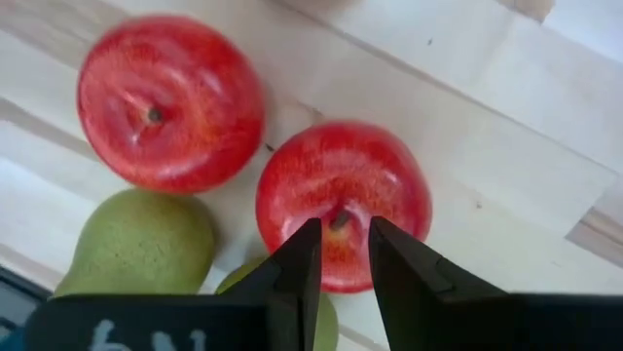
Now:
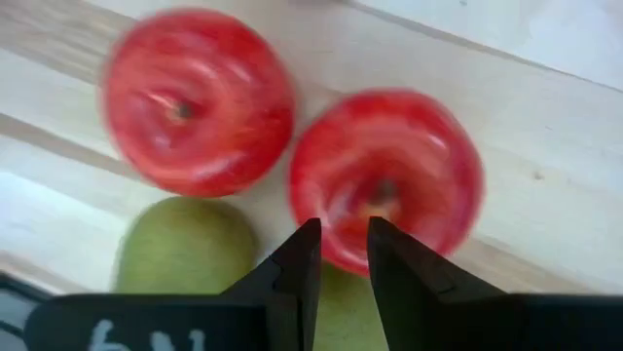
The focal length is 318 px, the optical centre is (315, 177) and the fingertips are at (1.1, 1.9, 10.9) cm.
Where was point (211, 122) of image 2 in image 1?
[180, 128]
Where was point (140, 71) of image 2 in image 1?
[115, 71]
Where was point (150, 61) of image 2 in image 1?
[126, 63]
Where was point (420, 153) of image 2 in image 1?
[377, 186]
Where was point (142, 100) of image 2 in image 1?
[115, 99]
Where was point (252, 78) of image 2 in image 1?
[224, 91]
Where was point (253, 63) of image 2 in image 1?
[227, 77]
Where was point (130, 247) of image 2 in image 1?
[92, 232]
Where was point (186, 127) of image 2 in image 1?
[155, 129]
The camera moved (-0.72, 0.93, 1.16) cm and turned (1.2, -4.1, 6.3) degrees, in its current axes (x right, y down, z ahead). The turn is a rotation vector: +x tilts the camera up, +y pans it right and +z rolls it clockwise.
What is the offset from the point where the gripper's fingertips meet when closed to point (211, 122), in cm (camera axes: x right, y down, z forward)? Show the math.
Same point in image 1: (180, 128)
Lens distortion: small
Without the rotation = (180, 128) rotated by (-1.2, 4.1, -6.3) degrees = (202, 149)
Parallax in y = 149 − 122 = 27 px
Pixels from centre = 149 − 177 = -28 px
Depth = (focal length × move down − pixels from centre × move ahead) ÷ parallax = (318 × 0.93 − (-28) × 1.16) ÷ 27 = (295.74 − (-32.48)) ÷ 27 = 328.22 ÷ 27 = 12.2 cm
Right of the camera = (x − centre x) × depth ÷ focal length = (211 − 315) × 12.2 ÷ 318 = -4.0 cm
Down from the camera = (y − centre y) × depth ÷ focal length = (122 − 177) × 12.2 ÷ 318 = -2.1 cm
Offset = (right, down, depth) − fingertips = (-4.0, -2.1, 12.2) − (1.1, 1.9, 10.9) = (-5.1, -4.0, 1.3) cm
Between the fingers? no
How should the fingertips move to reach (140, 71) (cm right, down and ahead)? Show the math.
Same point in image 1: (115, 71)
Lens distortion: small
Without the rotation = (115, 71) rotated by (-1.2, 4.1, -6.3) degrees = (137, 103)
Parallax in y = 103 − 71 = 32 px
Pixels from centre = 103 − 177 = -74 px
Depth = (focal length × move down − pixels from centre × move ahead) ÷ parallax = (318 × 0.93 − (-74) × 1.16) ÷ 32 = (295.74 − (-85.84)) ÷ 32 = 381.58 ÷ 32 = 11.9 cm
Right of the camera = (x − centre x) × depth ÷ focal length = (140 − 315) × 11.9 ÷ 318 = -6.5 cm
Down from the camera = (y − centre y) × depth ÷ focal length = (71 − 177) × 11.9 ÷ 318 = -4.0 cm
Offset = (right, down, depth) − fingertips = (-6.5, -4.0, 11.9) − (1.1, 1.9, 10.9) = (-7.6, -5.9, 1.0) cm
Between the fingers? no
